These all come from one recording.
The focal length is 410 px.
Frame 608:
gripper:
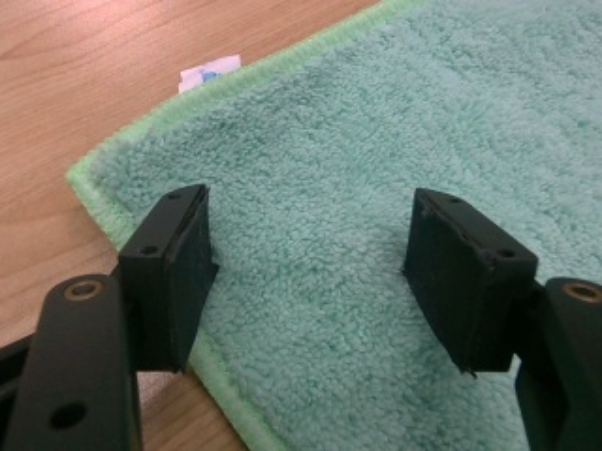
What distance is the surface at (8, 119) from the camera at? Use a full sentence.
The surface at (8, 119) appears at a camera distance of 4.6 inches.
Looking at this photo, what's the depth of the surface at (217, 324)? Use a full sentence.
The surface at (217, 324) is at a depth of 3.4 inches.
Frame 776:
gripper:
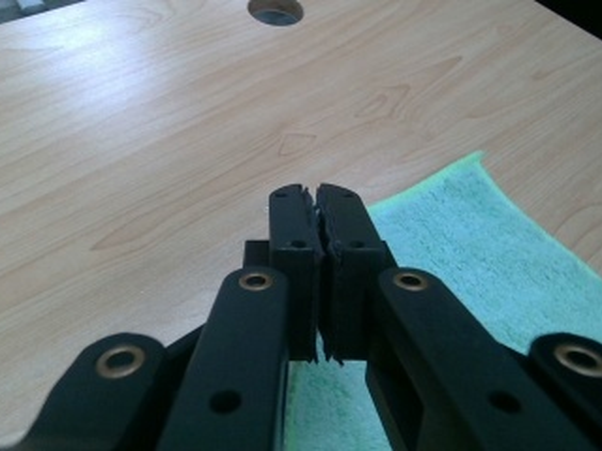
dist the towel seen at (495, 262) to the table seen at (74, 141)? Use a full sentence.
distance from the towel seen at (495, 262) to the table seen at (74, 141) is roughly 10.5 inches
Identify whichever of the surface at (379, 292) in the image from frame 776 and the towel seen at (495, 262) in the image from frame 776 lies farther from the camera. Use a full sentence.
Between the surface at (379, 292) in the image from frame 776 and the towel seen at (495, 262) in the image from frame 776, the greater distance from the camera belongs to the towel seen at (495, 262) in the image from frame 776.
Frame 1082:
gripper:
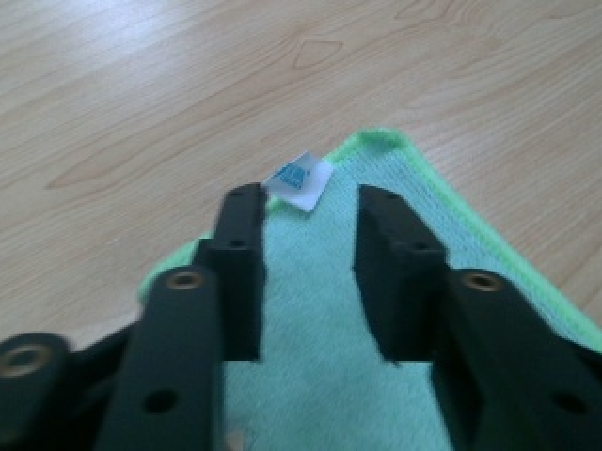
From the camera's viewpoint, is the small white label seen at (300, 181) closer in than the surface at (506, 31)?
yes
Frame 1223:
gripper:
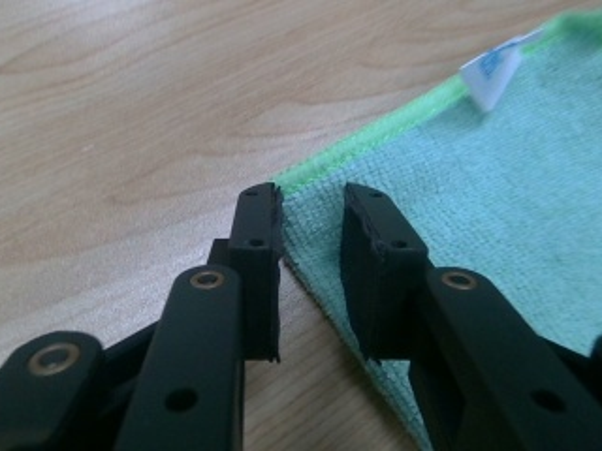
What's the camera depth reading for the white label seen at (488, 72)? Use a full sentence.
From the lens, the white label seen at (488, 72) is about 4.4 inches away.
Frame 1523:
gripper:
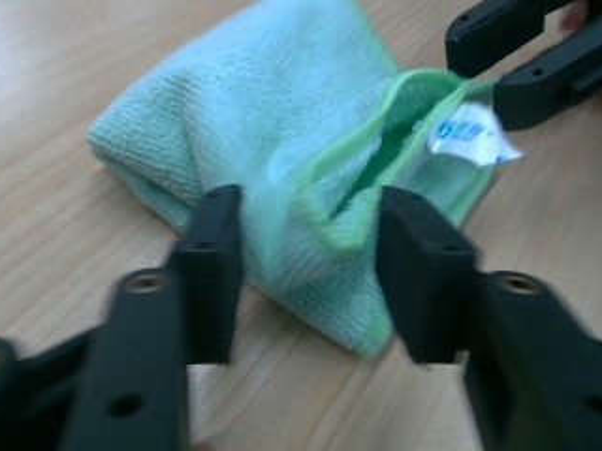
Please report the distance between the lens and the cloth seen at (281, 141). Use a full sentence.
The estimated depth of the cloth seen at (281, 141) from the camera is 5.4 inches.
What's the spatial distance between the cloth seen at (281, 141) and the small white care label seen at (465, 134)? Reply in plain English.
Straight-line distance, the cloth seen at (281, 141) to the small white care label seen at (465, 134): 2.3 inches.
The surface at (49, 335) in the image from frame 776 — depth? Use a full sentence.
The surface at (49, 335) in the image from frame 776 lies at roughly 7.3 inches from the camera.
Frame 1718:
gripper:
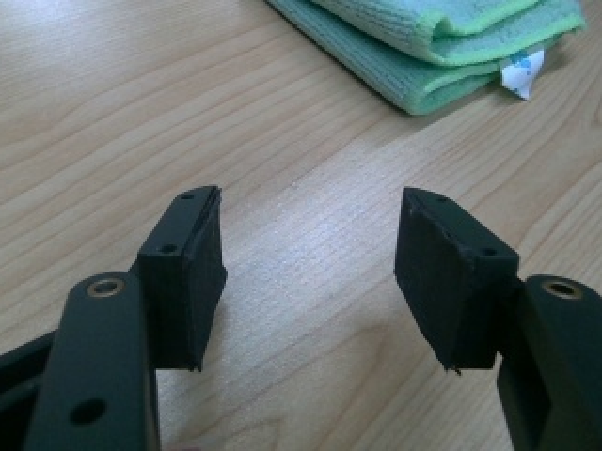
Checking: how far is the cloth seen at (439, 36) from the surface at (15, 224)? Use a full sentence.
The 3D distance between the cloth seen at (439, 36) and the surface at (15, 224) comes to 6.3 inches.
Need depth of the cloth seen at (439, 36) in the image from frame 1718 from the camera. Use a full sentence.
The camera is separated from the cloth seen at (439, 36) in the image from frame 1718 by 6.1 inches.
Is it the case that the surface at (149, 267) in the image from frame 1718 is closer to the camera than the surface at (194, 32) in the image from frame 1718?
yes
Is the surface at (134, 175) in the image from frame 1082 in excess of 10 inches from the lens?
no
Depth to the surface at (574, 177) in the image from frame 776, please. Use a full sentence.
The camera is separated from the surface at (574, 177) in the image from frame 776 by 11.7 inches.
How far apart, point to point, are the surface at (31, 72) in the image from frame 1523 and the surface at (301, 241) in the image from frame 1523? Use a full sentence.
Going straight from the surface at (31, 72) in the image from frame 1523 to the surface at (301, 241) in the image from frame 1523 covers 6.2 inches.
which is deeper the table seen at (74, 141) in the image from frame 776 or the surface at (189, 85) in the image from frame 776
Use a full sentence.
Given the table seen at (74, 141) in the image from frame 776 and the surface at (189, 85) in the image from frame 776, the farther one from the lens is the surface at (189, 85) in the image from frame 776.
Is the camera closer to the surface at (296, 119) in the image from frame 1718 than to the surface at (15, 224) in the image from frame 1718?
no
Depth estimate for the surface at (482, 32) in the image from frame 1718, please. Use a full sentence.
Measured from the camera, the surface at (482, 32) in the image from frame 1718 is 6.7 inches away.
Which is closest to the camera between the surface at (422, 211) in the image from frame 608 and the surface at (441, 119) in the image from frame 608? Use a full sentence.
The surface at (422, 211) in the image from frame 608 and the surface at (441, 119) in the image from frame 608 differ in depth, and the closer of them is the surface at (422, 211) in the image from frame 608.
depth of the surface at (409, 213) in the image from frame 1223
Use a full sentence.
The distance between the lens and the surface at (409, 213) in the image from frame 1223 is 4.2 inches.
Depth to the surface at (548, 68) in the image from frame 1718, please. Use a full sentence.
From the lens, the surface at (548, 68) in the image from frame 1718 is about 7.7 inches away.
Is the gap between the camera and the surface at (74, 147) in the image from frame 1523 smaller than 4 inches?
no
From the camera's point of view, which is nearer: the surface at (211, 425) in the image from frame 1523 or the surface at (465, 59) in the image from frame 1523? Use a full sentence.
Weighing the surface at (211, 425) in the image from frame 1523 against the surface at (465, 59) in the image from frame 1523 for camera distance, the nearer is the surface at (211, 425) in the image from frame 1523.
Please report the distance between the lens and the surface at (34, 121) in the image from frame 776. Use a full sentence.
The distance from the camera to the surface at (34, 121) in the image from frame 776 is 9.7 inches.
